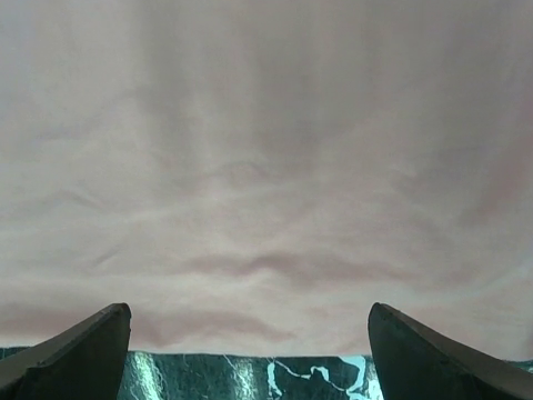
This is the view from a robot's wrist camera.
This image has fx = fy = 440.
What is the forward (approach-axis) distance from the jaw tips to the cloth at (247, 163)? (Unit: centimeters)
About 8.4 cm.
